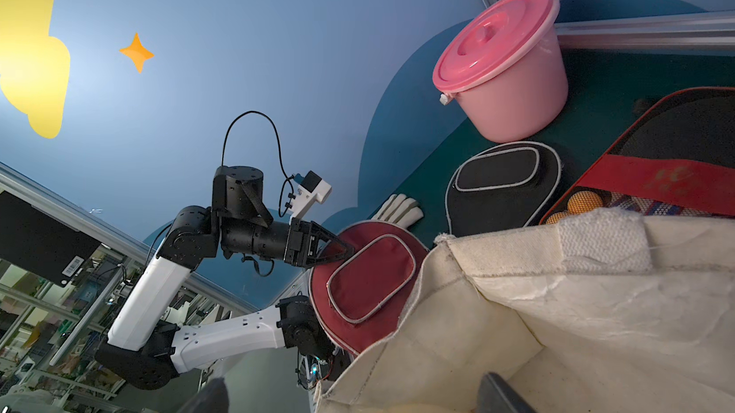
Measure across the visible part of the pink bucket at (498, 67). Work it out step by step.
True size ≈ 23.1 cm
Opposite edges: (471, 22), (562, 108)
Size in pixels = √((562 − 471)² + (108 − 22)²) = 125 px
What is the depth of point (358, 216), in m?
0.909
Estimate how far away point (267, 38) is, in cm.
64.1
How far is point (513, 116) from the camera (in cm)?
54.1
